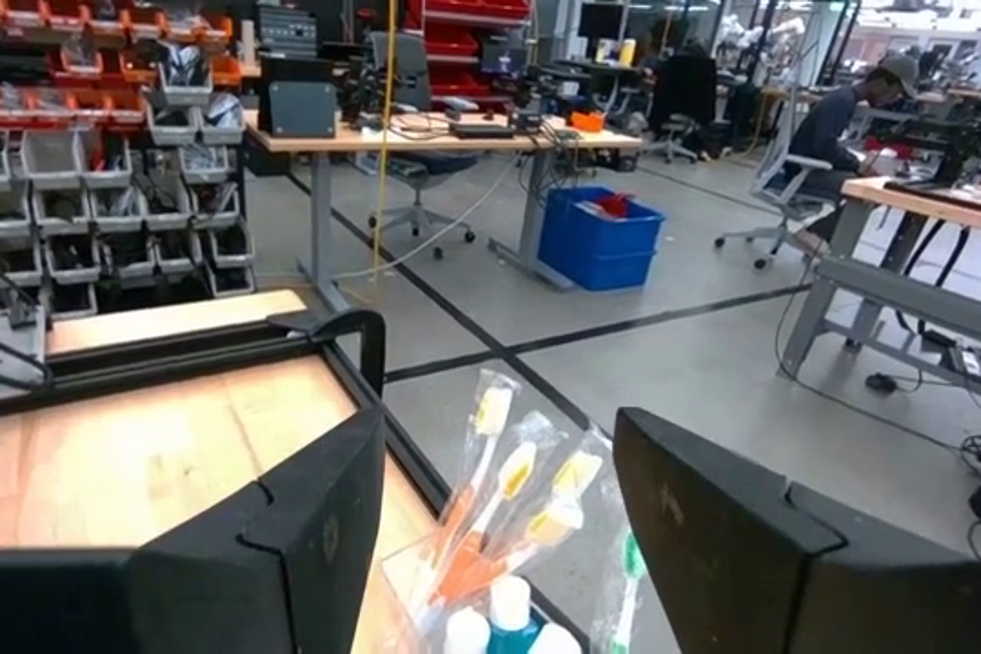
Can you see if the toothbrush @ 624,620 is left of the fingertips? True or false? Answer: false
Gripper-to-white cap @ 509,591 alignment offset, please. Answer in mm. Digits only. Count right and up as positive. Answer: (+27, -198)
Given the gripper's current pointing direction, how far ahead of the fingertips is the toothbrush @ 624,620 (mm)? Digits only. Answer: 130
Tell me how far into the scene the white cap @ 509,591 sits, measured from the camera. Answer in mm. Digits only. Answer: 329
Where does the toothbrush @ 624,620 lie vertically with respect to the gripper's line of approach, according to the wrist camera (mm)? Digits only. Use signs: + is up. Answer: -187
